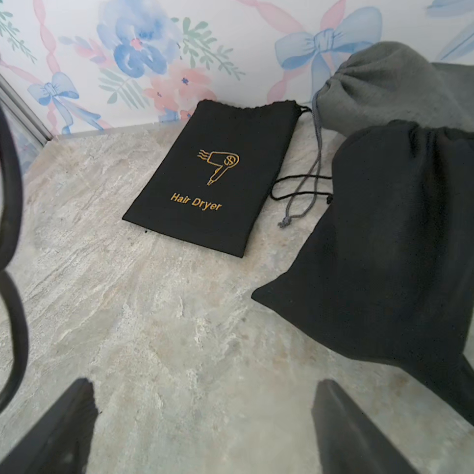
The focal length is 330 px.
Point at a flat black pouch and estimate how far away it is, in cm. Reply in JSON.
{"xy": [212, 225], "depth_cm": 47.3}
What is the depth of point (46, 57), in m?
0.638
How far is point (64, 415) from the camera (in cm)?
7.8
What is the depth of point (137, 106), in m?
0.649
